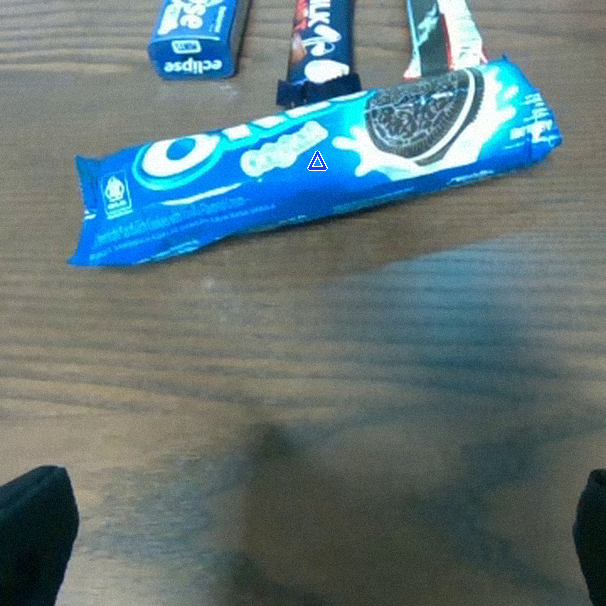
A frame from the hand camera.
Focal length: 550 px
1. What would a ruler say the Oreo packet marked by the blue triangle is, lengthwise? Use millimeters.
172
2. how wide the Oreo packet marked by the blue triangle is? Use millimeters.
41
